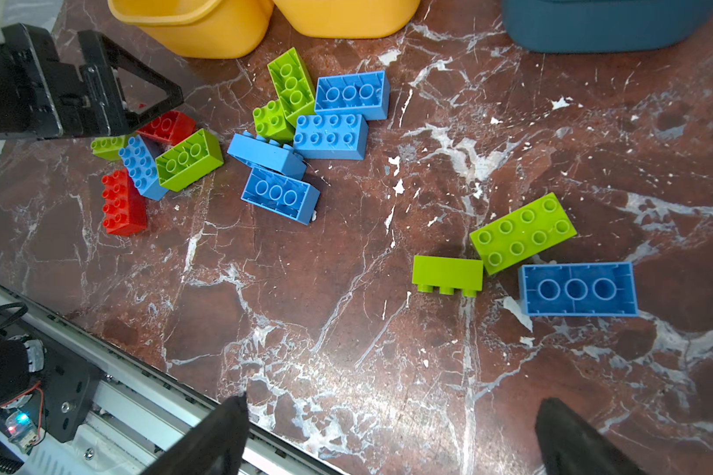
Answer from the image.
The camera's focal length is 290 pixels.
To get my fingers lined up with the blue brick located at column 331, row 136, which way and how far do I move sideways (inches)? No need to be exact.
2 left
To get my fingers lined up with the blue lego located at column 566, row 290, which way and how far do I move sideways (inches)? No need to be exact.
5 right
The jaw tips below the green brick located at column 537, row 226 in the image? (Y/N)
Y
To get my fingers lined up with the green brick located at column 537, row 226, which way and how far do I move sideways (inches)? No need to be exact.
4 right
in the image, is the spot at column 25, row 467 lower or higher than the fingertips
lower
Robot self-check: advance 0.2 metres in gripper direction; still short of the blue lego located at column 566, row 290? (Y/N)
N
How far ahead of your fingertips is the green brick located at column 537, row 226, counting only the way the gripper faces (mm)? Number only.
127
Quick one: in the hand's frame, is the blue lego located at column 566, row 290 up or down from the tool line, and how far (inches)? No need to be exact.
1 down
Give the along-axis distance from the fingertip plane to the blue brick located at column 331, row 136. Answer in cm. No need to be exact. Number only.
21
